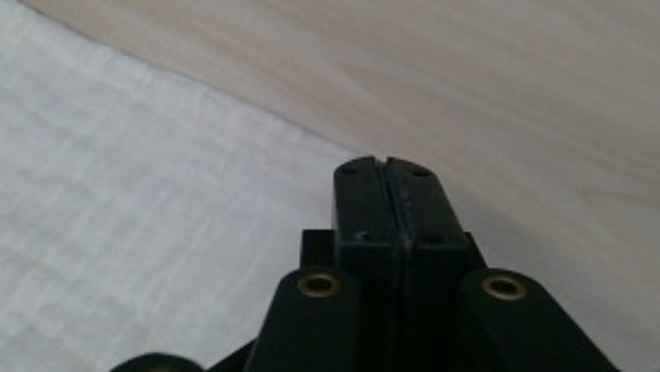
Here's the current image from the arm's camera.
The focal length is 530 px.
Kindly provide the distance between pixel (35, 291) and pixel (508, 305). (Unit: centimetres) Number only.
11.2
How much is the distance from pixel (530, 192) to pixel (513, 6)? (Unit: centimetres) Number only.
6.1
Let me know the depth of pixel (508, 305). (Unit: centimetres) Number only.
6.6
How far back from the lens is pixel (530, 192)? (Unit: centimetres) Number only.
13.1
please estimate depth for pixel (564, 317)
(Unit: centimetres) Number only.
6.4
